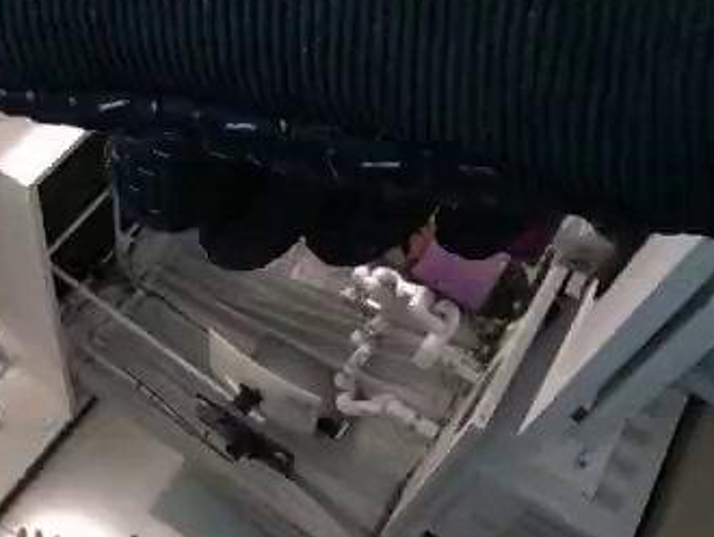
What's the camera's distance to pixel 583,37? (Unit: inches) 2.9
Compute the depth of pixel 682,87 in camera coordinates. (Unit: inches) 2.8
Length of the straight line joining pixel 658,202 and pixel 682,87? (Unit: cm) 1.0
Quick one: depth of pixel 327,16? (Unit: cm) 7.9
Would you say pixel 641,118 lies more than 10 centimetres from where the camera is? No
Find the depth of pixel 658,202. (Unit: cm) 7.6
